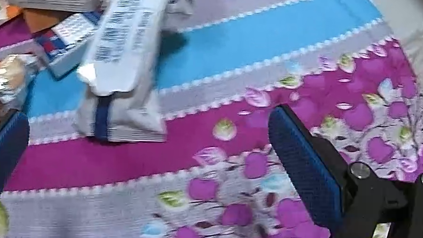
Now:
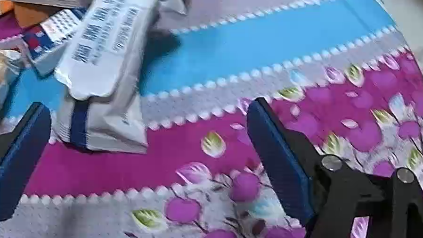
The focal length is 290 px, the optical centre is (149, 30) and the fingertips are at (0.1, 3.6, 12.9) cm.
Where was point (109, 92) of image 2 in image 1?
[130, 88]
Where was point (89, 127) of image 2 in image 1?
[112, 120]
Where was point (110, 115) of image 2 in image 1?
[132, 109]
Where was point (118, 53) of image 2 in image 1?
[136, 52]
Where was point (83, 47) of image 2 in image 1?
[103, 48]
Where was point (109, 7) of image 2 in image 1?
[123, 11]
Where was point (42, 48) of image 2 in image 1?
[57, 51]
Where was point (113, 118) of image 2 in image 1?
[134, 111]
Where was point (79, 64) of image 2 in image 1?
[101, 64]
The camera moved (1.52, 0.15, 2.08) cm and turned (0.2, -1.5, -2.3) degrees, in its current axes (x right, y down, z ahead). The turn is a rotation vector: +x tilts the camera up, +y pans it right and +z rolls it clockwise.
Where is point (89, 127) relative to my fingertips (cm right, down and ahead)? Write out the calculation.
Same point in image 1: (112, 120)
Lens distortion: too large to triangulate
Estimated depth ≈ 17.5 cm
Right of the camera ≈ -3.9 cm
Down from the camera ≈ 6.1 cm
Offset = (right, down, depth) - fingertips = (-3.9, 6.1, 17.5) - (0.1, 3.6, 12.9) = (-4.0, 2.5, 4.6) cm
Between the fingers? no
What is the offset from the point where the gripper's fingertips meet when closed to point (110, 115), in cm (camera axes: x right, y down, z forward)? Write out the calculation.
Same point in image 1: (132, 109)
Lens distortion: small
With the camera's turn undone = (132, 109) rotated by (-0.2, 1.5, 2.3) degrees = (136, 109)
Disparity in x = 136 - 110 = 26 px
Pixels from centre = 136 - 149 = -13 px
Depth = (focal length · move right - pixels from centre · move ahead) / disparity = (290 · 1.52 - (-13) · 2.08) / 26 = (440.8 - (-27.04)) / 26 = 467.84 / 26 = 18.0 cm
Right of the camera ≈ -2.5 cm
Down from the camera ≈ 5.5 cm
Offset = (right, down, depth) - fingertips = (-2.5, 5.5, 18.0) - (0.1, 3.6, 12.9) = (-2.6, 1.9, 5.1) cm
Between the fingers? no
